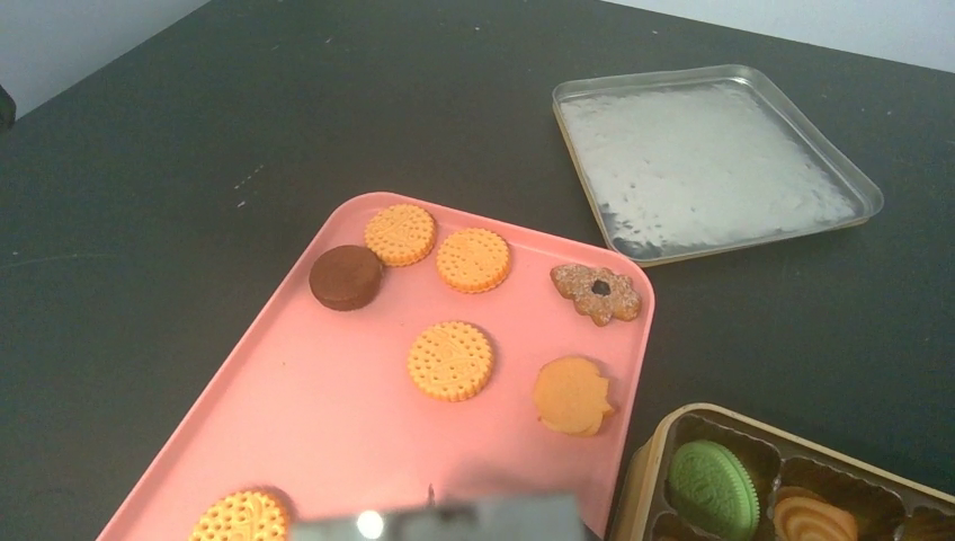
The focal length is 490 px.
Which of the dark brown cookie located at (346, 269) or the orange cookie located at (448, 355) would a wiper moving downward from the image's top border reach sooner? The dark brown cookie.
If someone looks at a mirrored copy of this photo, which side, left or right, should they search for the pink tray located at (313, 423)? Right.
